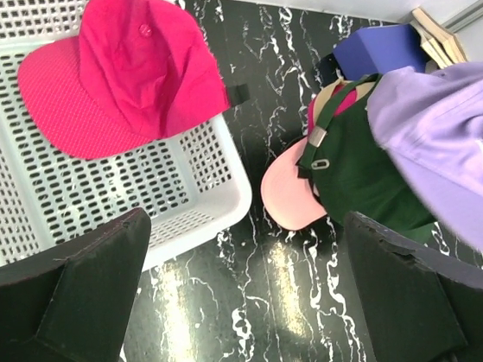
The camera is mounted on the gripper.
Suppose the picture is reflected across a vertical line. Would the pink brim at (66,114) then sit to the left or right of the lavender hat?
Right.
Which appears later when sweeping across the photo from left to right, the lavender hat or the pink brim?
The lavender hat.
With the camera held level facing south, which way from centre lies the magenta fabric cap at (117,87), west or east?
East.
